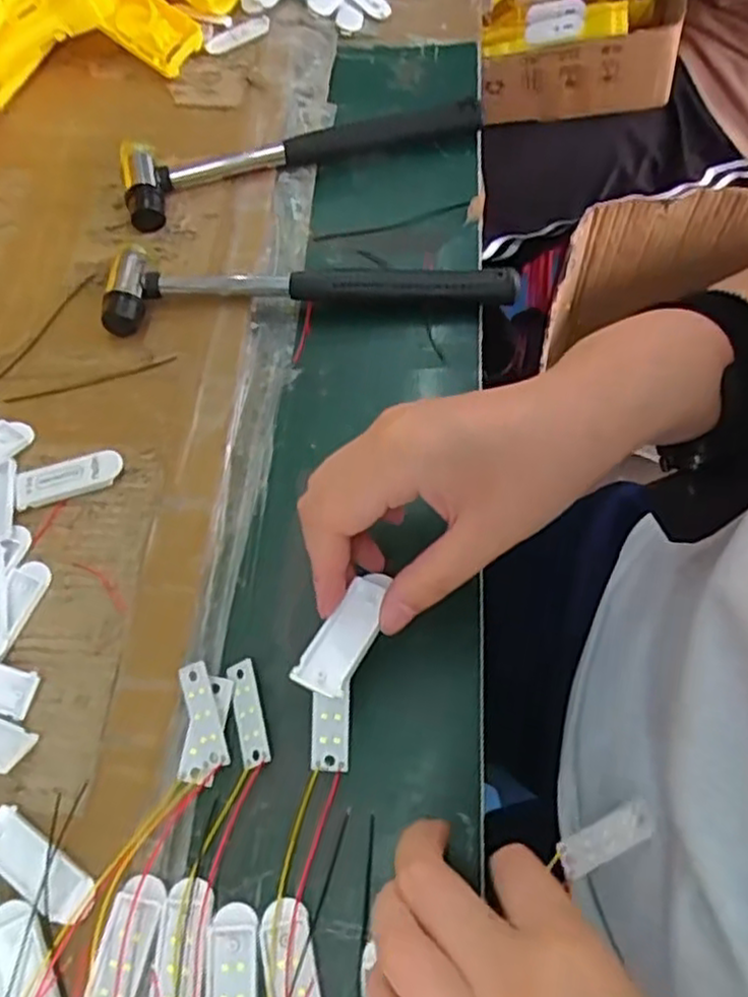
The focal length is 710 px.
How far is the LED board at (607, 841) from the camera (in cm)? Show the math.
Edges: (550, 868), (648, 810)
Actual size parallel to the image plane ≈ 5.0 cm
Size in the image = √((648 − 550)² + (868 − 810)²) = 114 px
Depth = focal length × actual size / size in the image = 710 × 5.0 / 114 = 31.1 cm
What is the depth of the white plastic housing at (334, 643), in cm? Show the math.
Edges: (381, 573), (313, 692)
Actual size parallel to the image plane ≈ 5.5 cm
Size in the image = √((381 − 313)² + (692 − 573)²) = 137 px
Depth = focal length × actual size / size in the image = 710 × 5.5 / 137 = 28.5 cm
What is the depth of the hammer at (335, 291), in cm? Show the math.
Edges: (103, 291), (517, 291)
Actual size parallel to the image plane ≈ 24.2 cm
Size in the image = 517 − 103 = 414 px
Depth = focal length × actual size / size in the image = 710 × 24.2 / 414 = 41.5 cm
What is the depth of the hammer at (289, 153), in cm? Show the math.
Edges: (121, 174), (481, 126)
Actual size parallel to the image plane ≈ 23.7 cm
Size in the image = √((481 − 121)² + (174 − 126)²) = 363 px
Depth = focal length × actual size / size in the image = 710 × 23.7 / 363 = 46.4 cm
